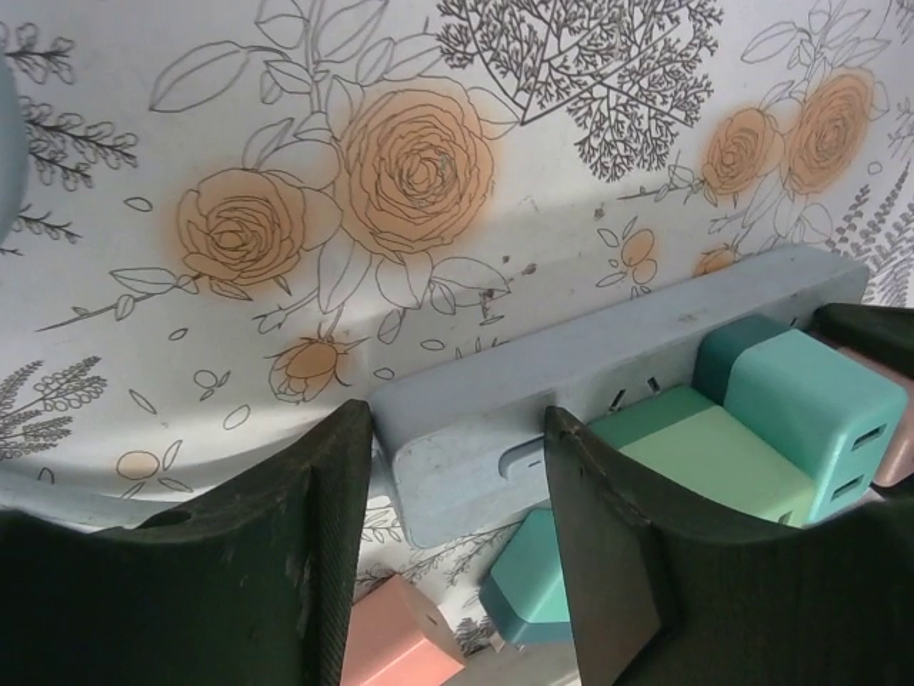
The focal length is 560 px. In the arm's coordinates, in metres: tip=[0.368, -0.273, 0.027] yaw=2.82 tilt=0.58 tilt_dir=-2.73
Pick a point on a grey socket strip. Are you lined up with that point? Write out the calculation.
Grey socket strip: at (571, 365)
Spot straight below the gripper: (456, 414)
Gap right in the image ≈ 0.033 m
Gap up in the image ≈ 0.010 m
Image right, in the arm's axes = (cos(yaw), sin(yaw)) = (cos(2.82), sin(2.82)) = (-0.949, 0.316)
Image up, in the arm's axes = (-sin(yaw), cos(yaw)) = (-0.316, -0.949)
Move = gap right × image right + gap up × image up = 0.033 × (-0.949, 0.316) + 0.010 × (-0.316, -0.949) = (-0.034, 0.001) m
Goal = tip + move = (0.368, -0.273) + (-0.034, 0.001) = (0.334, -0.272) m
Length of the move = √((-0.034)² + 0.001²) = 0.034 m
Lined up (within 0.02 m)? 0.034 ≥ 0.02, so no
